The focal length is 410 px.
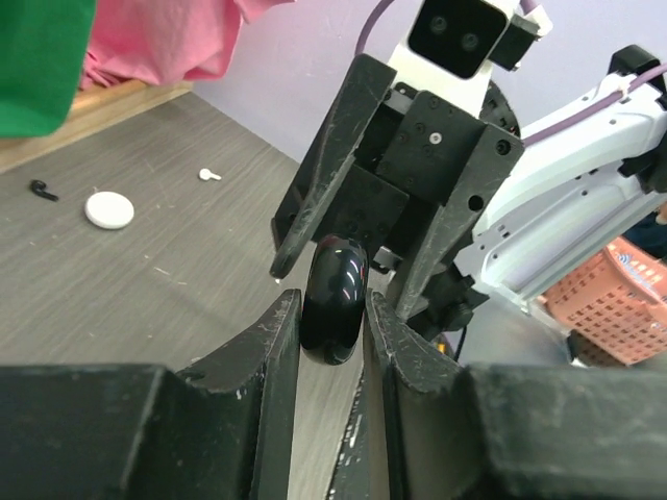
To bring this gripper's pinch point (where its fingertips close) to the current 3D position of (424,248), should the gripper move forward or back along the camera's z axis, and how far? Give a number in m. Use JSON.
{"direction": "forward", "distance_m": 0.026}

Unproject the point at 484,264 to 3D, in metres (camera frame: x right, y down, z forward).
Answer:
(0.173, 0.014, 0.470)

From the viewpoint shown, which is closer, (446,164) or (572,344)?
(446,164)

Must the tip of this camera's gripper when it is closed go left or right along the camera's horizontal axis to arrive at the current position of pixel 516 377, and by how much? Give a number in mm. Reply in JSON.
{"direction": "right", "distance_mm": 17}

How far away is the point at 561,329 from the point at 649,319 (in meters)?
0.15

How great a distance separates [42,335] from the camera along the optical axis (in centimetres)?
35.6

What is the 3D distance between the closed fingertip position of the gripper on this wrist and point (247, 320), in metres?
0.35

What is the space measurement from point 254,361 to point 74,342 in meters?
0.36

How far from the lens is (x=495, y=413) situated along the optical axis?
34mm

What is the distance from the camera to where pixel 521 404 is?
0.03m

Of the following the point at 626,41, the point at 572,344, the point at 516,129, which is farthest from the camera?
the point at 572,344

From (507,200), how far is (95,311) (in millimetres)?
400

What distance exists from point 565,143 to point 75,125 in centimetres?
55.1

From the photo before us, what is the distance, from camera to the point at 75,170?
0.49 metres

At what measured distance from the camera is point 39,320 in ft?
1.19

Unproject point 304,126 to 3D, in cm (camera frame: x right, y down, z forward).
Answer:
(-5.5, -23.7, 76.9)

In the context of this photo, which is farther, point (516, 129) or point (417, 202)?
point (516, 129)

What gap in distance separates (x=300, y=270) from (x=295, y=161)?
273 mm

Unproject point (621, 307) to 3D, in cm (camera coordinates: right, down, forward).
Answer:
(56.0, 10.9, 78.4)

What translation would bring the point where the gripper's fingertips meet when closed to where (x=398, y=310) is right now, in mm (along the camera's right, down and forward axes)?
(28, 6, 11)

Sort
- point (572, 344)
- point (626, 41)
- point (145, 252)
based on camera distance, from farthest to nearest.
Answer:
point (572, 344)
point (626, 41)
point (145, 252)

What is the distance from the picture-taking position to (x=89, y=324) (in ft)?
1.26

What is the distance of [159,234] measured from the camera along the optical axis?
0.49 m

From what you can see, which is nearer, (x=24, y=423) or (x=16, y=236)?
(x=24, y=423)

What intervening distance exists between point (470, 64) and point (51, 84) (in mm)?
408

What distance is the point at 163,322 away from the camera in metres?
0.42

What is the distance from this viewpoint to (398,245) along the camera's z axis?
0.777 ft
